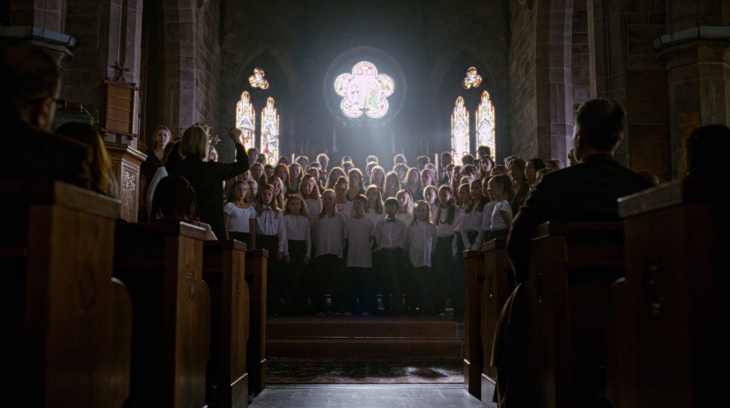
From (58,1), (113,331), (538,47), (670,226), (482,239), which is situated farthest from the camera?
(538,47)

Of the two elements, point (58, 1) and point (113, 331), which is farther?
point (58, 1)

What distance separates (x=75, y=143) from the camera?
2.12 m

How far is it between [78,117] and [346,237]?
11.7ft

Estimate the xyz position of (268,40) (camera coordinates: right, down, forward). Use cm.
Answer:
(-258, -437, 1683)

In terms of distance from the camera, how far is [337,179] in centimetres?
907

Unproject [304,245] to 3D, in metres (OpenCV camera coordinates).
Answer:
(-0.74, 0.50, 7.68)

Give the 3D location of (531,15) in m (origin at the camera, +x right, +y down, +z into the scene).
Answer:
(3.47, -3.94, 13.13)

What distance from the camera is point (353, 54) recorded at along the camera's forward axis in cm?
1869

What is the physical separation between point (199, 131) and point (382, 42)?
48.4ft

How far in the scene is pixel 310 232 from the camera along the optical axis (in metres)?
7.65

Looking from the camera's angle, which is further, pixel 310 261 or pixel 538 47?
pixel 538 47

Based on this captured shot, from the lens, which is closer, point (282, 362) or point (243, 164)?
point (243, 164)

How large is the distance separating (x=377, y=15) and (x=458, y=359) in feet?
47.4

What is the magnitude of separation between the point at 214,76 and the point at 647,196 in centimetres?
1409

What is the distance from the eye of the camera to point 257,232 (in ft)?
24.4

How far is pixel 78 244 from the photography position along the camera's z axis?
2006mm

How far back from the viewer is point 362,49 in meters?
18.7

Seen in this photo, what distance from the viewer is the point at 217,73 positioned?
1531cm

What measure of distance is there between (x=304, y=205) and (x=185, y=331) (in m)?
4.70

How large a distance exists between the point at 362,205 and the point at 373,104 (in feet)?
37.7

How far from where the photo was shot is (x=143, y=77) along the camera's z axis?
12461 mm

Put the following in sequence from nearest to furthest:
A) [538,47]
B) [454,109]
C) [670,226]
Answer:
[670,226]
[538,47]
[454,109]
